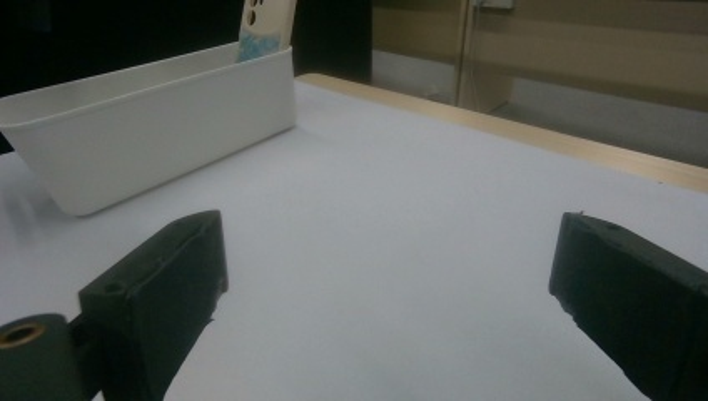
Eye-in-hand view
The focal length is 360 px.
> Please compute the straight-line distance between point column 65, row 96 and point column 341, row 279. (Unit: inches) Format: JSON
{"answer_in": 13.1}
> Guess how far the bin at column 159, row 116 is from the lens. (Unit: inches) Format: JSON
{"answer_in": 13.1}
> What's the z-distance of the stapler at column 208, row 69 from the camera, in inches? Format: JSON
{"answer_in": null}
